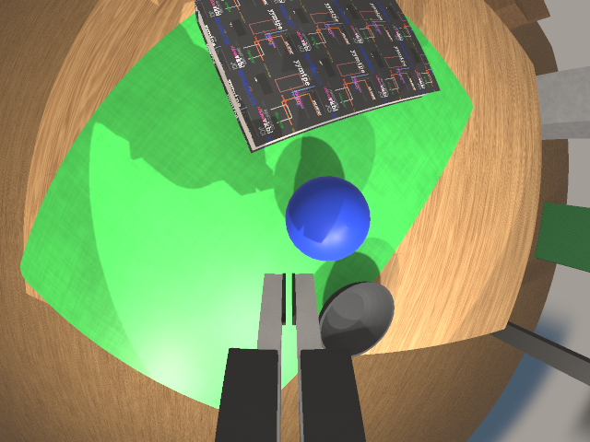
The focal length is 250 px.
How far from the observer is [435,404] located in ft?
4.89

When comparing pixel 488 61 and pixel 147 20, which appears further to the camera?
pixel 488 61

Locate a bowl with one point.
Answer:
[356, 317]

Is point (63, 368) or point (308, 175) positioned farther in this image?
point (63, 368)

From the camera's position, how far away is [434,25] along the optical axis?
0.24 meters

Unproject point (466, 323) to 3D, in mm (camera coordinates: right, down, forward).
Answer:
(306, 183, 337)

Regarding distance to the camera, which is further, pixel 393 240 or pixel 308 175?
pixel 393 240

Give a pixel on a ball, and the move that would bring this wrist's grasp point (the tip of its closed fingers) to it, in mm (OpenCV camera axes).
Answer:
(327, 218), offset (25, -37, 14)

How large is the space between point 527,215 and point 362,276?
471mm

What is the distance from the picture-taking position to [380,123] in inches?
9.17

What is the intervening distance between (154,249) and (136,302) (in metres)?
0.06

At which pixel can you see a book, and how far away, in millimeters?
(311, 62), 172 millimeters

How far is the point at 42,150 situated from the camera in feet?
0.46

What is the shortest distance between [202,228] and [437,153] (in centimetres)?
27.7

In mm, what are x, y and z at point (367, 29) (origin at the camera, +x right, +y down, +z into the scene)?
(71, -187, 182)

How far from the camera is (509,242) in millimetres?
352

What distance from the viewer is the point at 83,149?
6.09 inches

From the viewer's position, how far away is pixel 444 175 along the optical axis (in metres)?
0.27

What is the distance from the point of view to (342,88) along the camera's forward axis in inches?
7.20

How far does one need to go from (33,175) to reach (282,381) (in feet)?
1.13
